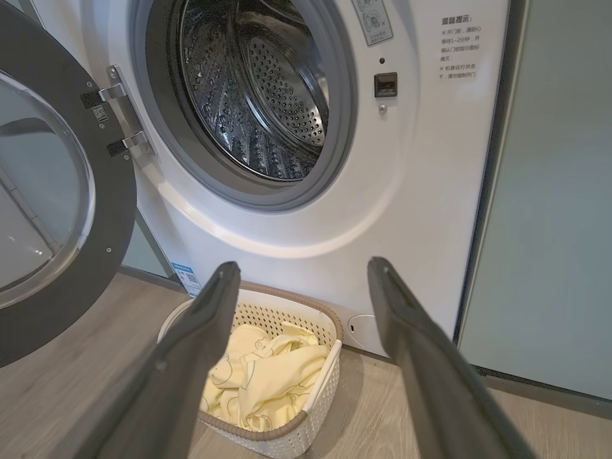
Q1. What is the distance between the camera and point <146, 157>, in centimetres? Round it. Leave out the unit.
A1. 51

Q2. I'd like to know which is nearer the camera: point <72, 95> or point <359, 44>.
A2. point <359, 44>

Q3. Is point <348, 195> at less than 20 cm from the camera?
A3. Nope

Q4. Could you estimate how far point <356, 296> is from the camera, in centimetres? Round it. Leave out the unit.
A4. 48

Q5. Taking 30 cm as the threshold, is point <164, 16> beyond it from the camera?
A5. Yep

